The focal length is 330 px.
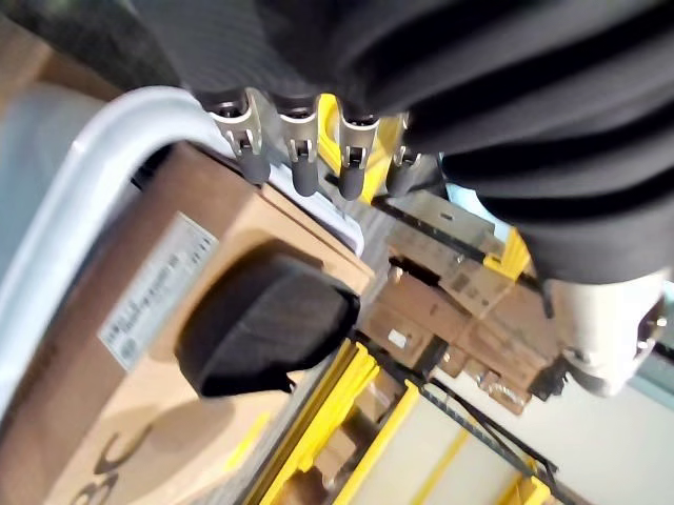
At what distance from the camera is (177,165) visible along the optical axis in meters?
0.274

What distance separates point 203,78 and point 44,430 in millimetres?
332

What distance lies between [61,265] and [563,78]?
292mm

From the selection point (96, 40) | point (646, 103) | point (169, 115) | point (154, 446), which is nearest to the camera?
point (646, 103)

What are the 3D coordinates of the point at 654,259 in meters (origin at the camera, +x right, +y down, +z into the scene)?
(0.121, -0.005, 0.128)

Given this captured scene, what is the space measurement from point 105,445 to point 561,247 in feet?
1.157

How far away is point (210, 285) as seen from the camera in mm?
266

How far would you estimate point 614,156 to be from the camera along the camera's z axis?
6.7 centimetres

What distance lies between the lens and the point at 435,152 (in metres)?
0.075

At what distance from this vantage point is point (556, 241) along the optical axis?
124mm

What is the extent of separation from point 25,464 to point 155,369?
0.430ft

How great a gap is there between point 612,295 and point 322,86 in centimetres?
16.6

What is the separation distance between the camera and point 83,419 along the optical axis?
257 mm

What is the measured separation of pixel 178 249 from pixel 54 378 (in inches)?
5.92

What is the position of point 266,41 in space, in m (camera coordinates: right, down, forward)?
(-0.015, -0.044, 0.063)

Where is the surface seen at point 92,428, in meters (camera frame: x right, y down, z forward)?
(-0.196, 0.123, 0.255)

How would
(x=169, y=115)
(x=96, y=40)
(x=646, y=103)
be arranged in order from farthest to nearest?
(x=96, y=40) → (x=169, y=115) → (x=646, y=103)

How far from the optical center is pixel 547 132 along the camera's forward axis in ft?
0.219

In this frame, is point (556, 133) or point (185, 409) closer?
point (556, 133)

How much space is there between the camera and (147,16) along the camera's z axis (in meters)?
0.062

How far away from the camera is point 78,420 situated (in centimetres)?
25.9

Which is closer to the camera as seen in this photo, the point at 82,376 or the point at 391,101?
the point at 391,101

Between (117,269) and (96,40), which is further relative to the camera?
(96,40)
